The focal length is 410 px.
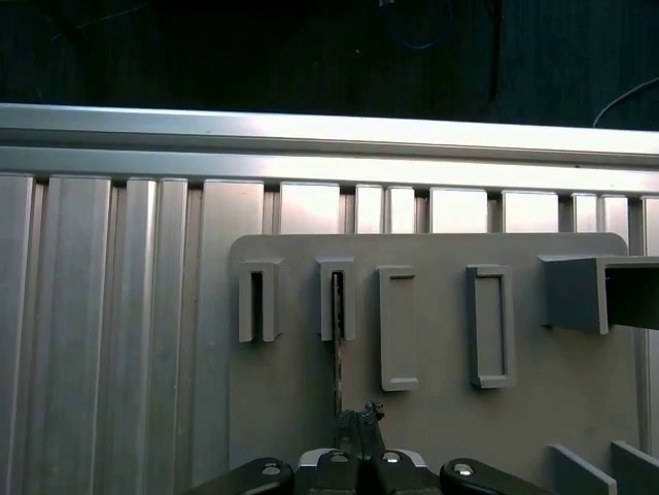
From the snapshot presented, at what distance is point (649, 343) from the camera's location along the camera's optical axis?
0.709 feet

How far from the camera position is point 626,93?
1.111 metres

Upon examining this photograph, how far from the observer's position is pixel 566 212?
0.221 meters

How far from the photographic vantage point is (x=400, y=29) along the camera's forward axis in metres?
1.080

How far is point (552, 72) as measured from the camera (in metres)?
1.101

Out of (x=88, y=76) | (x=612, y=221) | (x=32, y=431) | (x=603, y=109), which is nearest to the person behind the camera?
(x=32, y=431)

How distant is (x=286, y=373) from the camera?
202 millimetres

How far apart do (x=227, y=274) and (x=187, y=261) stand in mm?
22

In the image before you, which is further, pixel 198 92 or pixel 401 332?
pixel 198 92

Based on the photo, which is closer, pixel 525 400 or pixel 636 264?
pixel 636 264

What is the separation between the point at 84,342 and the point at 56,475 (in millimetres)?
66

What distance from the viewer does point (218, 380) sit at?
0.203 m

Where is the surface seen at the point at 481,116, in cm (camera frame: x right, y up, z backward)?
(40.6, 36.2, -107.4)

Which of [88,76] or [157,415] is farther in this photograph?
[88,76]

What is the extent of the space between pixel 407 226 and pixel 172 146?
12.9cm

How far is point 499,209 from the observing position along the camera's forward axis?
219 mm

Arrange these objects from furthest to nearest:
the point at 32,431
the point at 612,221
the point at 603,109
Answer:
the point at 603,109 > the point at 612,221 > the point at 32,431

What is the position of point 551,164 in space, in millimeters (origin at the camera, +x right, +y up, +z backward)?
(123, 49, -223)

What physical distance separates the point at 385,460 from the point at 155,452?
142 mm

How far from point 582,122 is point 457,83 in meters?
0.357

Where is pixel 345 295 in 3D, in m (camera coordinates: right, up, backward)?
(0.008, -0.019, -0.181)

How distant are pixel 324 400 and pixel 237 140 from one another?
0.457ft

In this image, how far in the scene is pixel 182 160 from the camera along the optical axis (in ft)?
0.688
